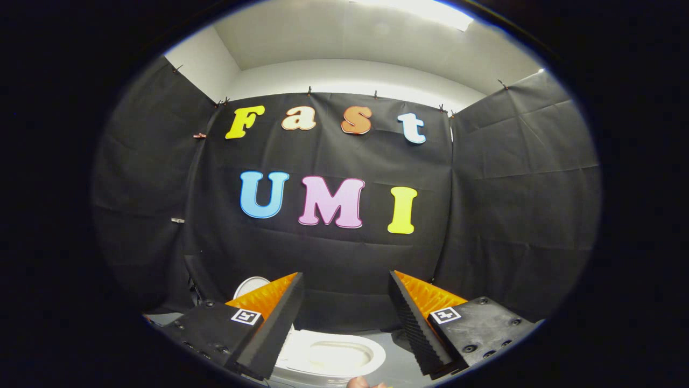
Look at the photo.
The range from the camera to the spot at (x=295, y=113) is 99.4 cm.
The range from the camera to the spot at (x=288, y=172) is 96.8 cm.
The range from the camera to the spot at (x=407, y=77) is 118.9 cm.
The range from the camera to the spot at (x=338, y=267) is 93.4 cm.
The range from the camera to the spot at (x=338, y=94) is 101.7 cm.
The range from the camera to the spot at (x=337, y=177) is 97.2 cm.
